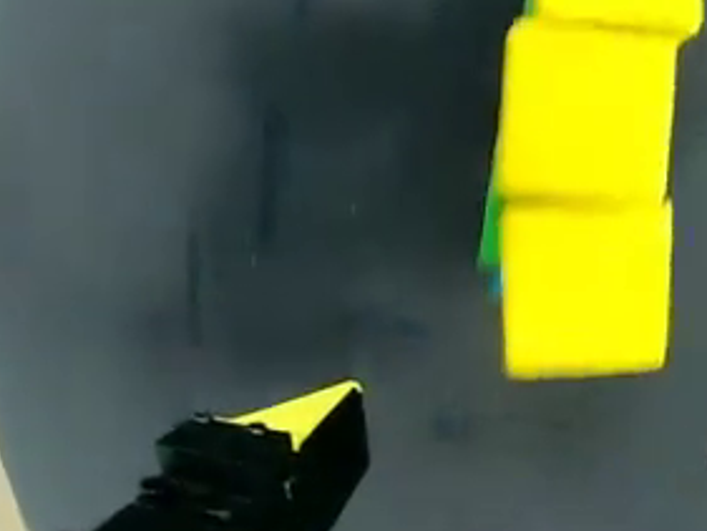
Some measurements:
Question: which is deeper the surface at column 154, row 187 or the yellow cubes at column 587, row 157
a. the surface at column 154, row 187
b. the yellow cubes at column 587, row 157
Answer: a.

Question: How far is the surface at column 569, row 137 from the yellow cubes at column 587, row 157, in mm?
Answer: 5 millimeters

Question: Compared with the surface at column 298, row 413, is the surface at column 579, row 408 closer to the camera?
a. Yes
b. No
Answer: b.

